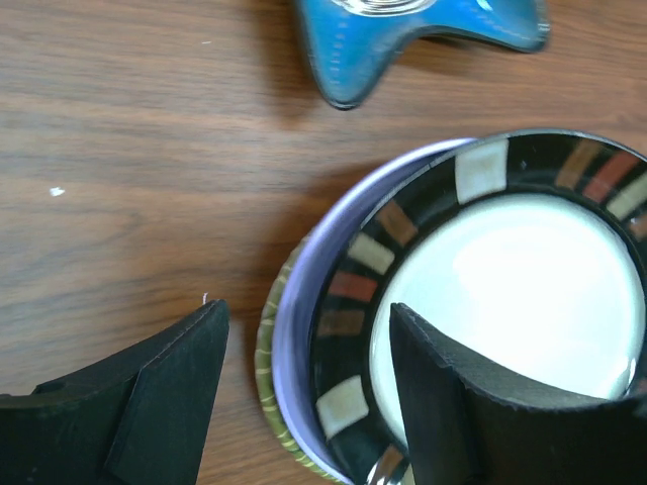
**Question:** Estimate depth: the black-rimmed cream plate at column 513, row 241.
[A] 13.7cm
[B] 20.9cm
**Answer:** [B]

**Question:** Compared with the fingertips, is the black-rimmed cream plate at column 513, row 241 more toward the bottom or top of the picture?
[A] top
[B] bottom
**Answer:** [A]

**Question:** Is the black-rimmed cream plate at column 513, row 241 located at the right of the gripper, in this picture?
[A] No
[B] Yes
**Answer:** [B]

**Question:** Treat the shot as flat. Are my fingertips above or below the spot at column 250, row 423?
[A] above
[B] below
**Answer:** [A]

